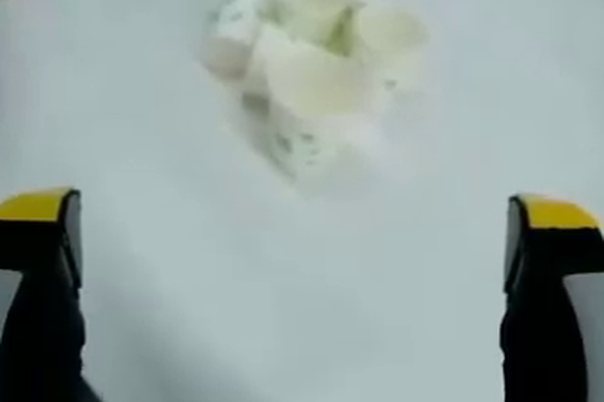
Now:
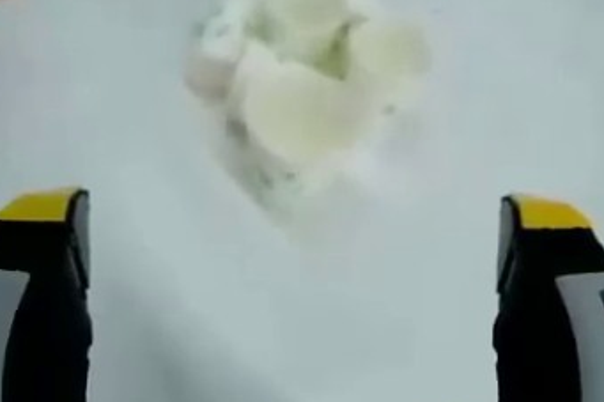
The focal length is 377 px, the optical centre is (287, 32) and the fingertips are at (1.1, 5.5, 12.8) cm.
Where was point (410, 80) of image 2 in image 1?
[408, 57]
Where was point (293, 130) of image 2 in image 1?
[310, 95]
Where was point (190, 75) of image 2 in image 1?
[205, 57]
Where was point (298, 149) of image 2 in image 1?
[313, 114]
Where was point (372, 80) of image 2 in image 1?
[375, 57]
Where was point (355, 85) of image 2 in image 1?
[358, 62]
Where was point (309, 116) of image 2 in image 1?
[322, 84]
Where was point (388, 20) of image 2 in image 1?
[387, 6]
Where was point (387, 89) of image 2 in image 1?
[387, 65]
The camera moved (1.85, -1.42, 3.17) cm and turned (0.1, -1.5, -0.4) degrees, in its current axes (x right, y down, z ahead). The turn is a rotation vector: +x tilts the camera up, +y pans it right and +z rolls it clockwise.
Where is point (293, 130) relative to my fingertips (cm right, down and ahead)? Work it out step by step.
In image 1: (310, 95)
Lens distortion: small
Without the rotation = (310, 95) rotated by (-0.1, 1.5, 0.4) degrees = (319, 96)
Shift in y = 96 - 130 = -34 px
Pixels from centre = 96 - 32 = 64 px
Depth = (focal length · move down - pixels from centre · move ahead) / shift = (377 · (-1.42) - 64 · 3.17) / (-34) = (-535.34 - 202.88) / (-34) = -738.22 / (-34) = 21.7 cm
Right of the camera ≈ 0.3 cm
Down from the camera ≈ 5.8 cm
From the fingertips = (right, down, depth) - fingertips = (0.3, 5.8, 21.7) - (1.1, 5.5, 12.8) = (-0.8, 0.3, 8.9) cm
Would the fingertips close on that exact spot? no
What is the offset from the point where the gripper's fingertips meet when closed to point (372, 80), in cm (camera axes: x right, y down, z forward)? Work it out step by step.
In image 1: (375, 57)
Lens distortion: small
Without the rotation = (375, 57) rotated by (-0.1, 1.5, 0.4) degrees = (385, 58)
Shift in y = 58 - 80 = -22 px
Pixels from centre = 58 - 32 = 26 px
Depth = (focal length · move down - pixels from centre · move ahead) / shift = (377 · (-1.42) - 26 · 3.17) / (-22) = (-535.34 - 82.42) / (-22) = -617.76 / (-22) = 28.1 cm
Right of the camera ≈ 6.5 cm
Down from the camera ≈ 3.7 cm
From the fingertips = (right, down, depth) - fingertips = (6.5, 3.7, 28.1) - (1.1, 5.5, 12.8) = (5.4, -1.8, 15.3) cm
Would the fingertips close on that exact spot? no
